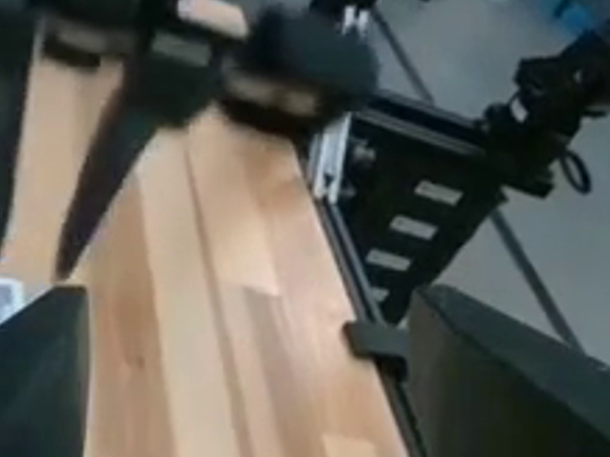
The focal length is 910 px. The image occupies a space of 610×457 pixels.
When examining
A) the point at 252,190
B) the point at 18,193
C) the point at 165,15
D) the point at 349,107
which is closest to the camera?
the point at 165,15

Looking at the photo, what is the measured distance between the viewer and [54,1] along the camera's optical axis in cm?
26.3

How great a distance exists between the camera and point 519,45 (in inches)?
160.11

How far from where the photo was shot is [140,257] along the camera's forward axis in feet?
1.685

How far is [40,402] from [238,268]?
477 millimetres

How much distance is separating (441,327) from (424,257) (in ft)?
2.520

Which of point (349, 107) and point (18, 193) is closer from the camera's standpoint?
point (349, 107)

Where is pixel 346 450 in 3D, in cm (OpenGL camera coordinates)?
(1.9, -11.4, -48.3)

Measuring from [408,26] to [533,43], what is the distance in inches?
32.22

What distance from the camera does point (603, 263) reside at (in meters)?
2.915

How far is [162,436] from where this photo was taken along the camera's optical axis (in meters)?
0.423

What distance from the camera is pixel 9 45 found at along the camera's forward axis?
0.254 meters

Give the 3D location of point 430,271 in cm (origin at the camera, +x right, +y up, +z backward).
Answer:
(11.3, -3.9, -87.2)

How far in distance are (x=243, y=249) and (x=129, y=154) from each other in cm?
30.2

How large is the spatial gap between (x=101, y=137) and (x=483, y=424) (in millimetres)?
205

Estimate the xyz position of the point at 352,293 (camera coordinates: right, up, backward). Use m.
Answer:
(0.028, -0.041, -0.595)

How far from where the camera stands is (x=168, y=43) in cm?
27.2

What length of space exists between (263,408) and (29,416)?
1.332 ft

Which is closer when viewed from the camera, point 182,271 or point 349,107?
point 349,107

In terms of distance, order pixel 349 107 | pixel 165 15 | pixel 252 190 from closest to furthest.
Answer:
pixel 165 15 < pixel 349 107 < pixel 252 190

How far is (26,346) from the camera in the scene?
0.084m

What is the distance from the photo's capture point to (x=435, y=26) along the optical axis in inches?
148.00
